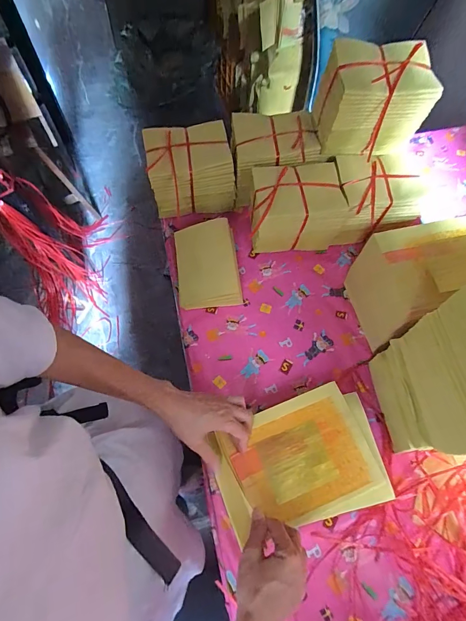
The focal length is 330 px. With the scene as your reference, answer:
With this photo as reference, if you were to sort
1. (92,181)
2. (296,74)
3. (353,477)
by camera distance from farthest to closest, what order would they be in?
(92,181) > (296,74) > (353,477)

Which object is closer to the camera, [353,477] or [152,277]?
[353,477]

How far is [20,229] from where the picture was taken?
3.578 feet

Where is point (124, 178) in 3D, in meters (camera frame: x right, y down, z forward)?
(-0.549, -0.669, 1.680)

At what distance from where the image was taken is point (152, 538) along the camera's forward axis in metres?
0.367

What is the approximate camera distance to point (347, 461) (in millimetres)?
498

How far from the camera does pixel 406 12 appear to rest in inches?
40.58

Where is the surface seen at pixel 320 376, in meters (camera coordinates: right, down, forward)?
(0.160, 0.121, 0.607)

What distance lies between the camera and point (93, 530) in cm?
27.3

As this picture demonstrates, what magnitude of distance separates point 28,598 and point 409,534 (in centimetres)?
51.6

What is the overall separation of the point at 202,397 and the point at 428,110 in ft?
1.938

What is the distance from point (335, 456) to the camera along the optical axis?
0.502m

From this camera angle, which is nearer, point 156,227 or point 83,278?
point 83,278

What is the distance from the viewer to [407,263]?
529mm

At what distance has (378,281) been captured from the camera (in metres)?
0.585

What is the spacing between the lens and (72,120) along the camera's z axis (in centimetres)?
192.7

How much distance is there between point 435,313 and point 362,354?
0.231 m

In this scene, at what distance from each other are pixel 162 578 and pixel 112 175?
1.733m

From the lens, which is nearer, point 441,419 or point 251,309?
point 441,419

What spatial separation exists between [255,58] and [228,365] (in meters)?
1.382

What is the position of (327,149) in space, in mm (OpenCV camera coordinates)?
(177, -303, 623)

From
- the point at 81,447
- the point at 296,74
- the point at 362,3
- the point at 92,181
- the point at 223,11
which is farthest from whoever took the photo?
the point at 92,181

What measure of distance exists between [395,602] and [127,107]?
2.162 meters
